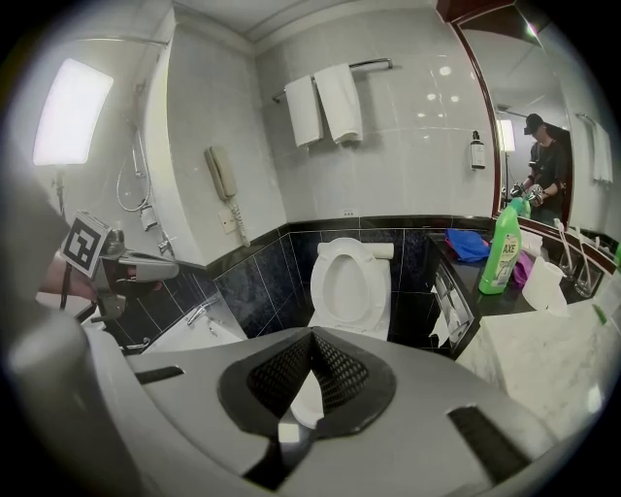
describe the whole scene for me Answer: This is a bathroom with light wall tiles above dark ones, with a toilet against the back wall and two white towels on a rail above it. A phone hangs on the wall to the left near a shower and tub, and a counter on the right holds a green bottle, a blue cloth and a white paper roll. A mirror on the right shows a person in dark clothes, and the gripper fills the foreground.
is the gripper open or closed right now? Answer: The gripper's fingers look open at the base, with their tips meeting or nearly meeting at the far end.
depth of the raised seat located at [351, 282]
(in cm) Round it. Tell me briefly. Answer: The camera is 66 centimetres from the raised seat located at [351, 282].
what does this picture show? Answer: A wide-angle gripper camera view of a tiled bathroom with a toilet, a counter of supplies and a mirror reflecting a person in a dark cap.
